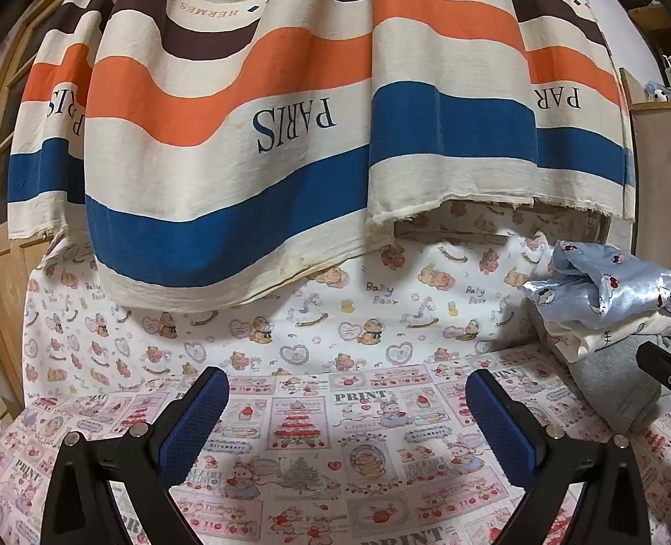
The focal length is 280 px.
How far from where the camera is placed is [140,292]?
21.2 centimetres

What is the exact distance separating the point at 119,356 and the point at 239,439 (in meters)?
0.259

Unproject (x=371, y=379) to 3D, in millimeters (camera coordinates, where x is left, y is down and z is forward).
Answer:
(-39, 116, 290)

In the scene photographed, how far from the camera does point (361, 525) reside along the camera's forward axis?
0.122 meters

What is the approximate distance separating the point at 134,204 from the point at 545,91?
1.661 feet

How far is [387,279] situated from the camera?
0.989 ft

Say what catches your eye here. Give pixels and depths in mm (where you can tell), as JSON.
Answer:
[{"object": "bottom grey pants", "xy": [617, 389]}, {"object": "teddy-bear cloth", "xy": [254, 321], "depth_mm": 305}, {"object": "white printed garment", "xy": [595, 337]}, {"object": "pink print cloth", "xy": [300, 486], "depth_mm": 155}]

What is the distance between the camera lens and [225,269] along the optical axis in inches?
8.67

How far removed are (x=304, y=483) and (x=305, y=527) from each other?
38mm

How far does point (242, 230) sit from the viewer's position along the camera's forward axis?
8.61 inches

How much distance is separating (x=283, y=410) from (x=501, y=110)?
13.49 inches

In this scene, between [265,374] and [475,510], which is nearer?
[475,510]

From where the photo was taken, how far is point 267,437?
0.666 ft

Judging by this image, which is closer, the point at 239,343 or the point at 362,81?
the point at 362,81

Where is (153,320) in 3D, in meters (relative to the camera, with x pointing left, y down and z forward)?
(0.231, 0.058, 0.299)

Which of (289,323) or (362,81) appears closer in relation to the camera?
(362,81)

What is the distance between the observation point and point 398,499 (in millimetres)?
141

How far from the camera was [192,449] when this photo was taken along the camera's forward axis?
2.74 inches
